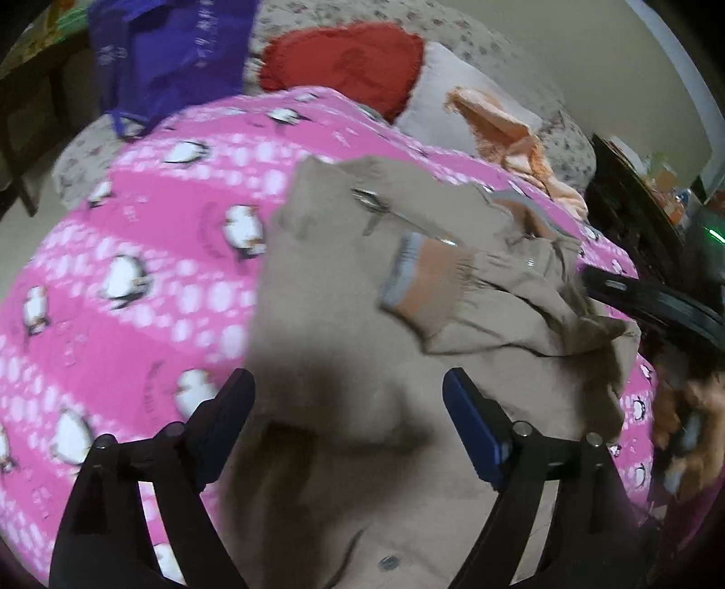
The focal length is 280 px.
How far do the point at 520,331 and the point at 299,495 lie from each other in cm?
19.7

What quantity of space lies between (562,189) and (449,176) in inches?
18.18

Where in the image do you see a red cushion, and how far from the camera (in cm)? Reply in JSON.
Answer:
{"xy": [349, 59], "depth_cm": 49.0}

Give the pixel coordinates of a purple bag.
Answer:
(172, 50)

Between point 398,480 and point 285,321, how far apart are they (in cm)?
12.5

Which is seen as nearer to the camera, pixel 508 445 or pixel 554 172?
pixel 508 445

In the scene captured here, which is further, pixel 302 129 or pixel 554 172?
pixel 554 172

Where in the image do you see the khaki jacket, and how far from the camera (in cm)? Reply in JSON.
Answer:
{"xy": [345, 326], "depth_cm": 17.6}

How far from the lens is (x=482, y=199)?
0.271 m

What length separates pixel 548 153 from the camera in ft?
2.151

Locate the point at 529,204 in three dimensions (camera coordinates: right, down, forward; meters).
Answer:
(0.227, -0.116, 0.282)

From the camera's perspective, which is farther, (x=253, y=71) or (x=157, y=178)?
(x=253, y=71)

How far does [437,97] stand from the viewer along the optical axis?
521 mm

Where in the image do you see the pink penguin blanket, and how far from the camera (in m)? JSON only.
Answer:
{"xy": [136, 254], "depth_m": 0.178}

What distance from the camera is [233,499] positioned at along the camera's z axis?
0.408ft

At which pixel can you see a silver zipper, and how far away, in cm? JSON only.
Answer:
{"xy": [385, 209], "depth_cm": 20.5}

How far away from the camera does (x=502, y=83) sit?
54.6 centimetres

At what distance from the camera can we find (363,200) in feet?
0.656

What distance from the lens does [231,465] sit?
13.2cm

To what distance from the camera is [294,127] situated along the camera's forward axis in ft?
0.767

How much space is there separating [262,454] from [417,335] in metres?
0.128

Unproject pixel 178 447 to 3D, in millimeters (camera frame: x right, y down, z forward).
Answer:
(-50, 44, 61)

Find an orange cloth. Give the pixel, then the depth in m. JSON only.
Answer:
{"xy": [512, 132], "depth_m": 0.471}
